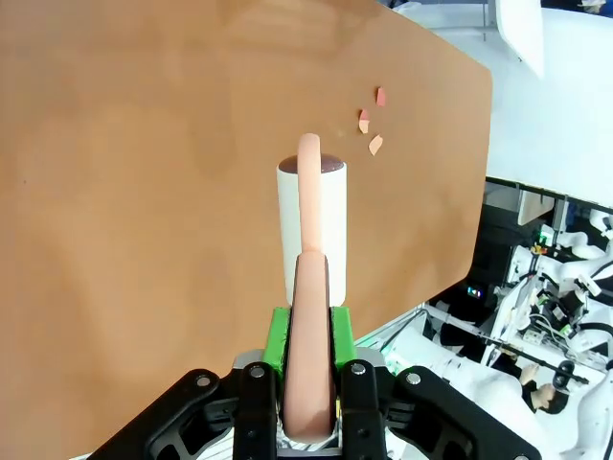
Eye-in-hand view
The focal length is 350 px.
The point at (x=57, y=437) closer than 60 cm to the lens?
yes
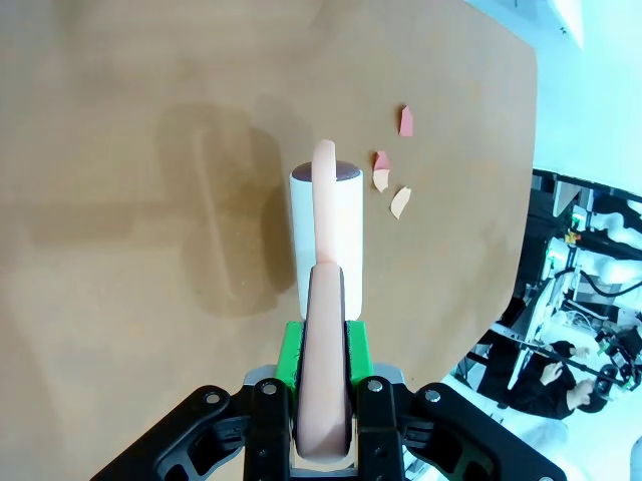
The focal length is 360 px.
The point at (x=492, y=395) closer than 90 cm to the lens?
no
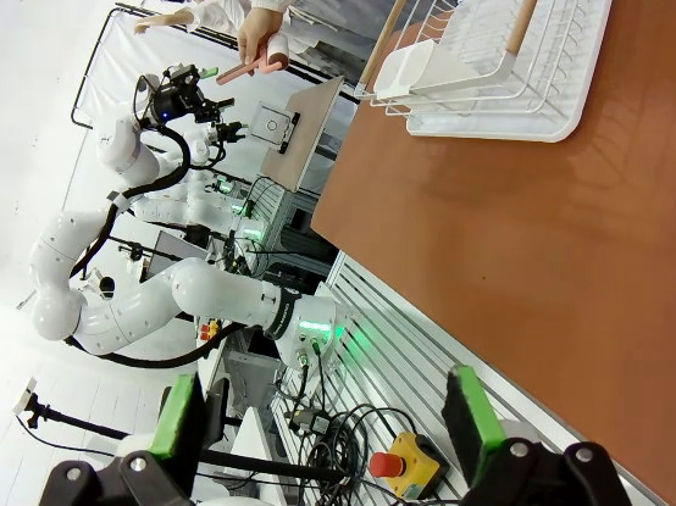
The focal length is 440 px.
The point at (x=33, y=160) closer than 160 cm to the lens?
no
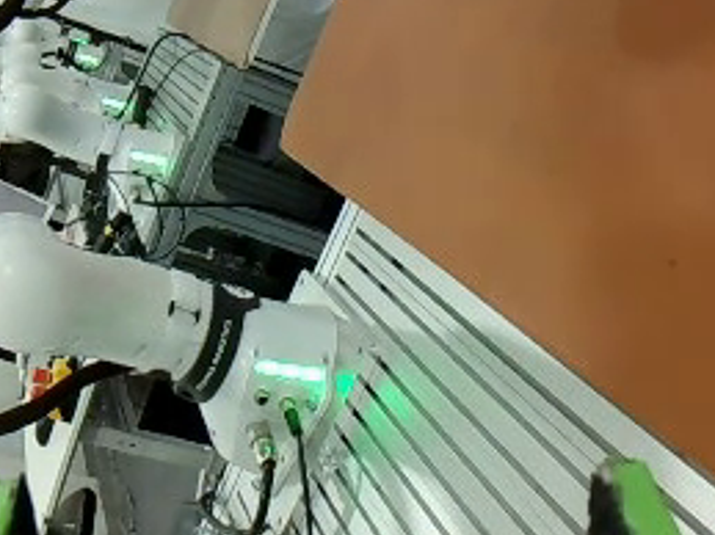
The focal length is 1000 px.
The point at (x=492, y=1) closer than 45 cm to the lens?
no
